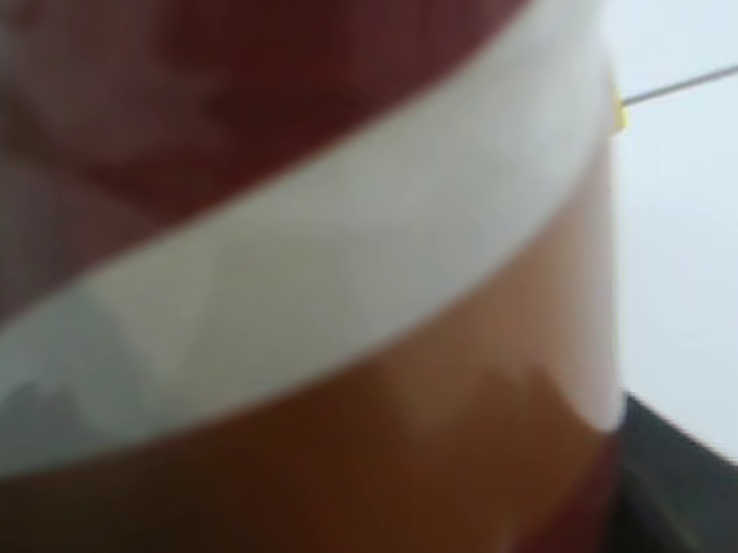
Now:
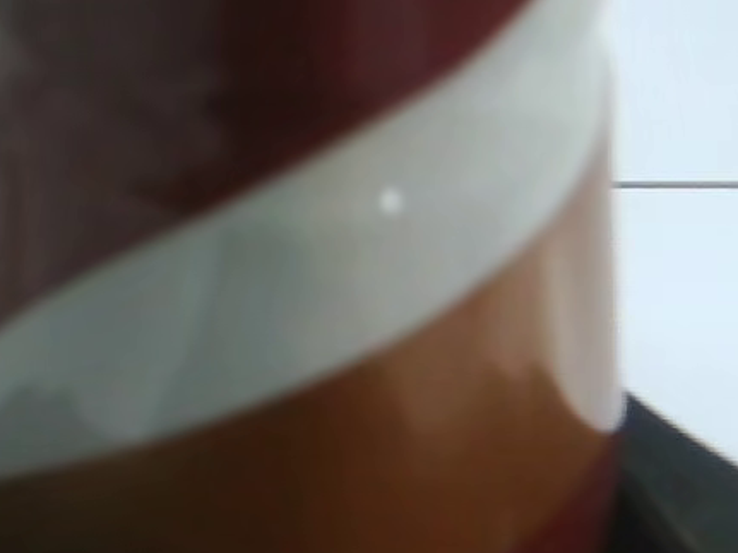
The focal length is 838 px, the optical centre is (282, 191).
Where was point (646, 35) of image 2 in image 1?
out of view
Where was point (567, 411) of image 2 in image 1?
on the gripper
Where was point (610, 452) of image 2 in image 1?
on the gripper
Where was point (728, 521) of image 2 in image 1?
on the gripper
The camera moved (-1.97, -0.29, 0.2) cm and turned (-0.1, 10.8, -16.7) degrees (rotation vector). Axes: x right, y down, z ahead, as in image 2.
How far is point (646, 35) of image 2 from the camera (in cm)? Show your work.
In image 1: out of view, so can't triangulate
Depth ~ 50.2 cm
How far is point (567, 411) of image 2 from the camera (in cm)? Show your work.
In image 1: it moves with the camera, so can't triangulate
Depth ~ 8.7 cm
